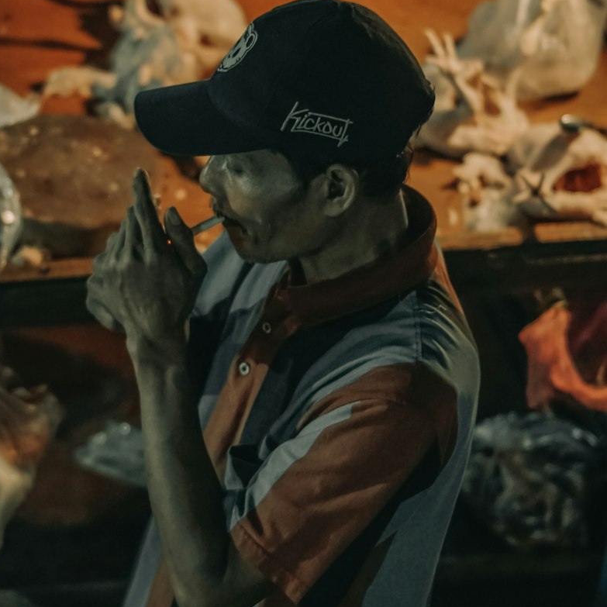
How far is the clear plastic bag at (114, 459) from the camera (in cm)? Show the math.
Opposite edges: (74, 455), (144, 455)
Physical span: about 17.2 cm
Span in the image = 144 - 74 = 70 px
Focal length: about 1330 px
Distance from the camera = focal length * physical span / span in the image = 1330 * 17.2 / 70 = 326.8 cm
